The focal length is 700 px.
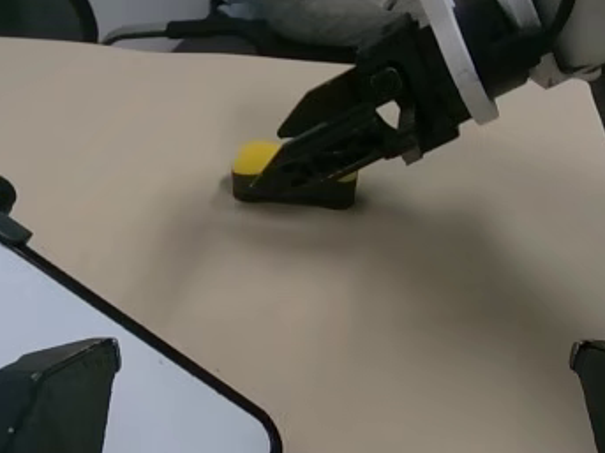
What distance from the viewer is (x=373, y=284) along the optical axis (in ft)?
1.13

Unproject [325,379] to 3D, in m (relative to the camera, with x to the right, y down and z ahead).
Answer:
(0.010, 0.066, 0.293)

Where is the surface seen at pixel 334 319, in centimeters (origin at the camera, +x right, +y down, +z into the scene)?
(1.5, 4.5, 32.5)

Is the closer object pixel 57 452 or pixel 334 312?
pixel 57 452

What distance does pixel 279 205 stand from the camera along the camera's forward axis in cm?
40.0

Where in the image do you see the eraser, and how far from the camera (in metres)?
[258,161], 0.397 metres

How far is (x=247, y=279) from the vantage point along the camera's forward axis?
347 mm

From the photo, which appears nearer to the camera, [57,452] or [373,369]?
[57,452]

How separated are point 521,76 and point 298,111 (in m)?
0.11

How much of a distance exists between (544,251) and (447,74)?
110mm

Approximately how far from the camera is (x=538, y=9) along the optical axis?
1.067 feet

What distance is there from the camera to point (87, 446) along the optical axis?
0.09m

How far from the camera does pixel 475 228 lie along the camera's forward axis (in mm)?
384

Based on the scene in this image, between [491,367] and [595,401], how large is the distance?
0.688ft

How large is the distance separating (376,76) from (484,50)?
5.0 centimetres

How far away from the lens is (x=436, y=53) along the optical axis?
328mm

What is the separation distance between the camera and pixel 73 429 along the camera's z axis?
0.266ft
